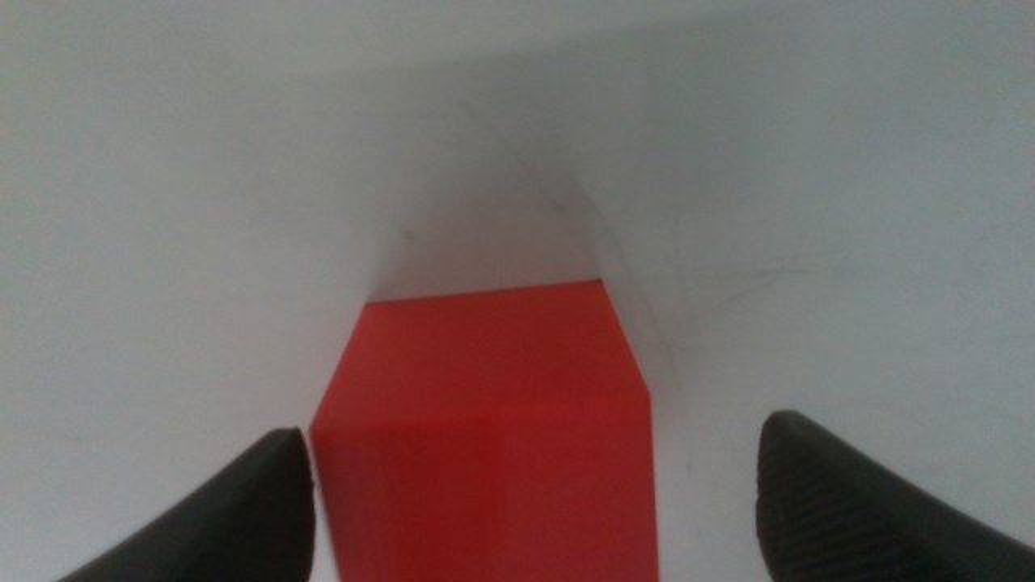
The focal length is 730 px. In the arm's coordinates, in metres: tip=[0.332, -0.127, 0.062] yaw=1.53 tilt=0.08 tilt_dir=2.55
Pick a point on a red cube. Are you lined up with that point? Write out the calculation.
Red cube: pixel (485, 424)
Where the gripper would land: (548, 470)
Offset right in the picture: about -0.010 m
Offset up in the picture: about 0.015 m
Picture right, in the arm's axes = (cos(yaw), sin(yaw)) = (cos(1.53), sin(1.53)) = (0.041, 0.999)
Picture up, in the arm's axes = (-sin(yaw), cos(yaw)) = (-0.999, 0.041)
Move = offset right * picture right + offset up * picture up = -0.010 * (0.041, 0.999) + 0.015 * (-0.999, 0.041) = (-0.015, -0.009) m
Target = tip + move = (0.332, -0.127) + (-0.015, -0.009) = (0.317, -0.136) m
Distance to move = sqrt((-0.015)^2 + (-0.009)^2) = 0.017 m
Lined up (within 0.02 m)? 0.017 < 0.02, so yes
